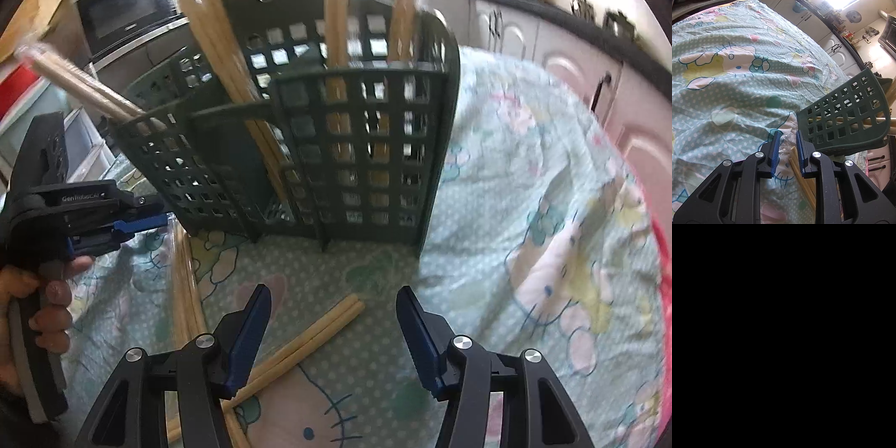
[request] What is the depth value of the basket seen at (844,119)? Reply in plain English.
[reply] The camera is separated from the basket seen at (844,119) by 9.6 cm.
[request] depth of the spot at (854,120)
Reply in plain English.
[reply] Seen from the camera, the spot at (854,120) lies at a depth of 8.5 cm.
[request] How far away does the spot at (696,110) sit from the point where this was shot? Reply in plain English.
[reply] The image puts the spot at (696,110) at a depth of 7.5 cm.
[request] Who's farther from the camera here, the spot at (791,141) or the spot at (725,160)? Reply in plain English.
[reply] Between the spot at (791,141) and the spot at (725,160), the object deeper in the scene is the spot at (791,141).
